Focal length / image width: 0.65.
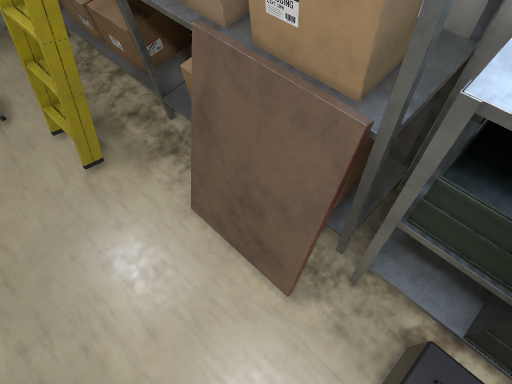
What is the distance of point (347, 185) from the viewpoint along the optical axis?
59.22 inches

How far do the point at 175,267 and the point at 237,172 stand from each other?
25.83 inches

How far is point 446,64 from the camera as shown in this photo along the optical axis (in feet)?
3.317

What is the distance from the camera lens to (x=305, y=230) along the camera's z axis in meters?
1.251

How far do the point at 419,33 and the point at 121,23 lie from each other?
178.8 cm

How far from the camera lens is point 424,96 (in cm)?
95.7

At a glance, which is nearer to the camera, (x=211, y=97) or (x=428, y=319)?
(x=211, y=97)

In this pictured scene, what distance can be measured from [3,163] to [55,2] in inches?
48.11

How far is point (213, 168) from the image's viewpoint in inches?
58.76

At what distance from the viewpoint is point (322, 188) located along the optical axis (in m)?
1.088

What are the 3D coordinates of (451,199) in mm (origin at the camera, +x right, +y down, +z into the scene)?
(452, 17, 784)

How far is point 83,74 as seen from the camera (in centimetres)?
249.6

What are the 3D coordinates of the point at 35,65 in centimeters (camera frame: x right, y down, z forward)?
(-117.5, -67.4, 180.6)

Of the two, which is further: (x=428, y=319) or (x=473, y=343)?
(x=428, y=319)

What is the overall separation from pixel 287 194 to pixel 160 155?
1118 millimetres

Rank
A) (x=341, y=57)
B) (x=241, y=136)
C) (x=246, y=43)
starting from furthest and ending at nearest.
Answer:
(x=241, y=136)
(x=246, y=43)
(x=341, y=57)

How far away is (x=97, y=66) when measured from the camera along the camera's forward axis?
252.8cm

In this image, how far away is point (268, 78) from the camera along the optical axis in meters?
1.026

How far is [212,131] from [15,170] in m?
1.514

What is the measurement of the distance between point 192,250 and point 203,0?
1.132m

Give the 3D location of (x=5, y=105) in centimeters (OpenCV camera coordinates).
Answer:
(-177.4, -61.3, 240.0)

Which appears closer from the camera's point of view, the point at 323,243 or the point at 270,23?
the point at 270,23

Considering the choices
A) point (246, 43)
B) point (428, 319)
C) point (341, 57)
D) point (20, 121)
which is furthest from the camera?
point (20, 121)
